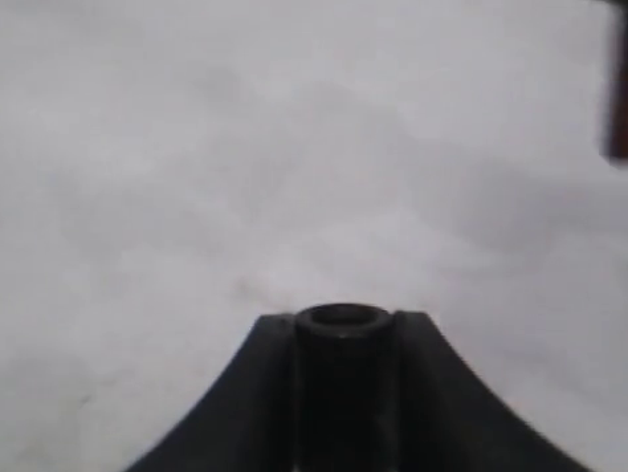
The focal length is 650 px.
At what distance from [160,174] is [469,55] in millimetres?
333

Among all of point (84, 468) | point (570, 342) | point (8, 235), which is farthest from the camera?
point (570, 342)

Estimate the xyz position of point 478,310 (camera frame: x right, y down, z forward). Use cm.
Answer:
(10.8, 4.9, 43.2)

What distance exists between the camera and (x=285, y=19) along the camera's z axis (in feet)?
1.88

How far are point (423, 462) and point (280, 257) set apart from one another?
1.064ft

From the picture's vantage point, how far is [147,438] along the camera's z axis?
0.32m

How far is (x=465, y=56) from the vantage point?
60.8 centimetres

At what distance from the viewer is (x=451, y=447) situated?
0.252ft

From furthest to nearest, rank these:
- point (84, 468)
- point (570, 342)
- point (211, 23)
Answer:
point (211, 23) → point (570, 342) → point (84, 468)

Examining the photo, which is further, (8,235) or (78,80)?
(78,80)

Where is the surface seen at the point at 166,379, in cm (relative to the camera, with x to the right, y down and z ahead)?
(-7.5, 7.2, 34.4)

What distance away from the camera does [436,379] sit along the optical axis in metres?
0.09

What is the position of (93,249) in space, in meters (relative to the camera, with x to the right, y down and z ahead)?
(-0.124, 0.007, 0.378)

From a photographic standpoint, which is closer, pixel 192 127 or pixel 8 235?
pixel 8 235

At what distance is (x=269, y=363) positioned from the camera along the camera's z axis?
0.10 meters

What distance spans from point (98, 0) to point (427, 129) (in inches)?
11.12

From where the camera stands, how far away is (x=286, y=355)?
103 mm

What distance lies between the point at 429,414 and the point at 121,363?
284mm

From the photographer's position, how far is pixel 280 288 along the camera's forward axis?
398 mm

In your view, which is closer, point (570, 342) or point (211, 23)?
point (570, 342)

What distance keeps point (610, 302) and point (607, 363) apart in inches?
2.08

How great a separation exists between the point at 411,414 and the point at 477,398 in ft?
0.04

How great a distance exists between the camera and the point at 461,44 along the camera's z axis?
60.6 centimetres
